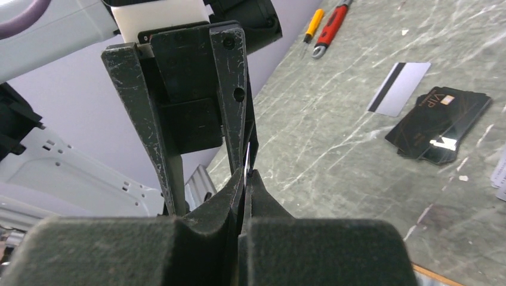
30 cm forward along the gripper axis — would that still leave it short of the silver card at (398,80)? no
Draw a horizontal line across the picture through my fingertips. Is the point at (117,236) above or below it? below
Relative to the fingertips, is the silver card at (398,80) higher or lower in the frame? higher
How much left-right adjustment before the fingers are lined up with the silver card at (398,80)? 205 mm right
